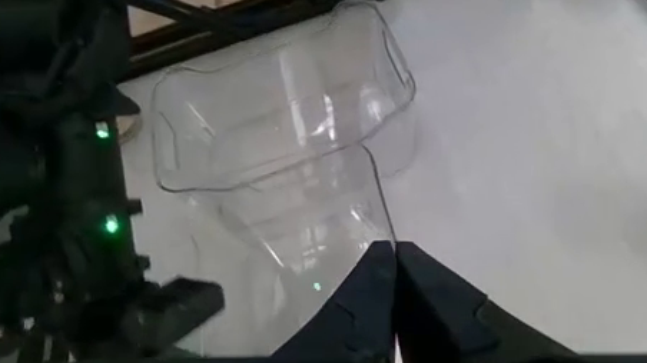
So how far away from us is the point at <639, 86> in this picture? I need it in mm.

Around 469 mm.

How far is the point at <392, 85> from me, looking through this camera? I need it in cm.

Around 56.0 cm.

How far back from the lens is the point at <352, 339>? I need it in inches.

Depth: 2.4 in.

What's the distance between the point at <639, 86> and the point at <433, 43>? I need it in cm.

The distance is about 23.6 cm.

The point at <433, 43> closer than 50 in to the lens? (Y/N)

Y.

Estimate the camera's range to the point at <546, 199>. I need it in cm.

I'd estimate 43.6 cm.

